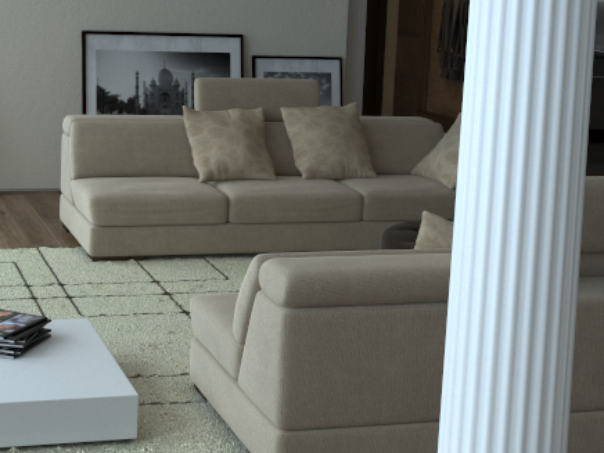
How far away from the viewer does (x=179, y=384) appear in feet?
15.5

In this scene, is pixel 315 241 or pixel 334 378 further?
pixel 315 241

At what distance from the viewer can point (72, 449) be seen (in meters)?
4.03

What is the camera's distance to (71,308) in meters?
5.63

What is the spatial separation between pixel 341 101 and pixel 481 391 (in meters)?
7.49

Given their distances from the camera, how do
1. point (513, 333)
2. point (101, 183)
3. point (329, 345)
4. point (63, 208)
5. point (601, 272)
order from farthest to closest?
point (63, 208)
point (101, 183)
point (601, 272)
point (329, 345)
point (513, 333)

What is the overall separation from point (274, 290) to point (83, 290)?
240cm

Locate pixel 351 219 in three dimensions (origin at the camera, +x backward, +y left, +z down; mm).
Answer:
(-6983, -273, -43)

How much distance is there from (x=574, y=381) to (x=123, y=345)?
6.26 feet

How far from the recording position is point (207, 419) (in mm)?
4362

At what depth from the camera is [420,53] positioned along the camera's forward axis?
11992 millimetres

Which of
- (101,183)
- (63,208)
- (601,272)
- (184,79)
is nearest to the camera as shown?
(601,272)

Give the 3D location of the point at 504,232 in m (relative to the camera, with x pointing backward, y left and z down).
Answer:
(-1.68, -0.27, 0.01)

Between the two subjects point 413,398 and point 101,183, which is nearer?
point 413,398

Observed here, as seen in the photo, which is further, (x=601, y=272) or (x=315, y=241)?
(x=315, y=241)

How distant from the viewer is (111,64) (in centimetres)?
848

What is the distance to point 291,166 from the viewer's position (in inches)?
290

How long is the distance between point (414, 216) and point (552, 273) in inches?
214

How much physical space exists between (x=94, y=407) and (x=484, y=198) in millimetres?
2606

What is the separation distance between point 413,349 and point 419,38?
27.8 ft

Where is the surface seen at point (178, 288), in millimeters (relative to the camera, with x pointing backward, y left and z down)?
(-6095, 614, 307)

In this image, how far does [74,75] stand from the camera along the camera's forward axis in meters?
8.46

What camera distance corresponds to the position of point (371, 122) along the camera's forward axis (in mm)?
7668
